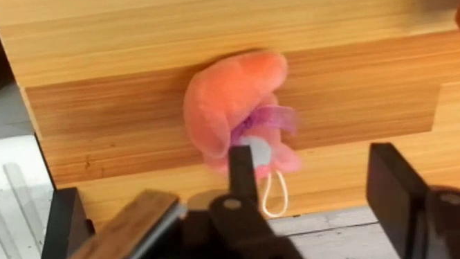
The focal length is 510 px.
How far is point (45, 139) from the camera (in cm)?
24.7
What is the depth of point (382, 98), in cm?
25.1
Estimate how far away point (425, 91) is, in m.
0.251
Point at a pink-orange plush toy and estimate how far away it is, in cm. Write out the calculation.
Position in the image: (233, 113)
Edges: (185, 125), (292, 110)
Apparent size = √((292 - 185)² + (125 - 110)²) = 108 px
Real size ≈ 5.2 cm
Distance = focal length · real size / apparent size = 510 · 5.2 / 108 = 24.6 cm
